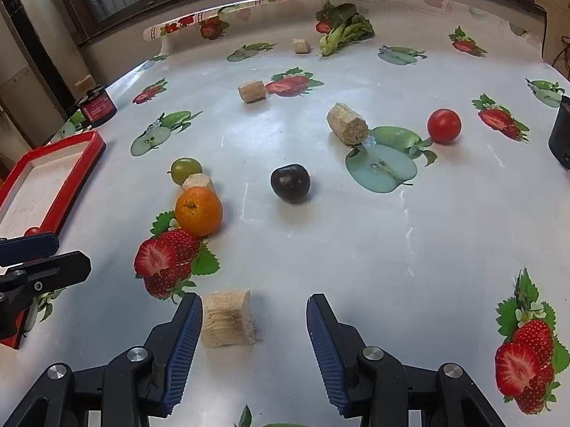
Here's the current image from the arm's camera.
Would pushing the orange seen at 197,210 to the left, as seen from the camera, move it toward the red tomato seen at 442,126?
No
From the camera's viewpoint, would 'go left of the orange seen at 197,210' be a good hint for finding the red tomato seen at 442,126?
No
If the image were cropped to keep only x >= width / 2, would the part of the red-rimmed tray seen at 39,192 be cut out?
Yes
